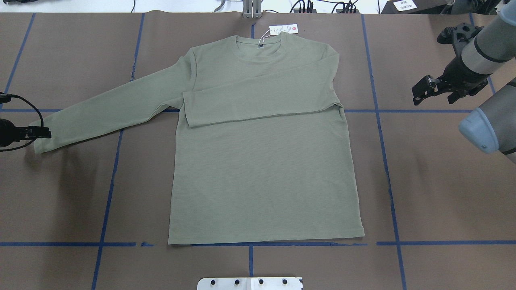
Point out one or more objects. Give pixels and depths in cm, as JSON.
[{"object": "aluminium frame post", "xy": [251, 9], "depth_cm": 98.9}, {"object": "white paper hang tag", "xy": [291, 28], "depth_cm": 101.8}]
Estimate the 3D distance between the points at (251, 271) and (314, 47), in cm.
74.6
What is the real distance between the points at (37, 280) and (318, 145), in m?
0.83
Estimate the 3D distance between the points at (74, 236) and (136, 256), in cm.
18.2
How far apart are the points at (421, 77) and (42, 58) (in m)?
1.29
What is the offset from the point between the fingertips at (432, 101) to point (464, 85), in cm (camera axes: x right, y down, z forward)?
-1.3, -1.3, -13.3
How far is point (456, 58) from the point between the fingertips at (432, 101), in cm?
15.9
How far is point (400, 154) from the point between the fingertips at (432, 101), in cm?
18.8
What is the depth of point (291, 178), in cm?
82.0
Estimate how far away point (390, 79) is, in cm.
94.4
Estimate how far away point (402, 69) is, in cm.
96.5
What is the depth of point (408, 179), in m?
0.82
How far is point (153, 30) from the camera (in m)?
0.99
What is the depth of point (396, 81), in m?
0.94
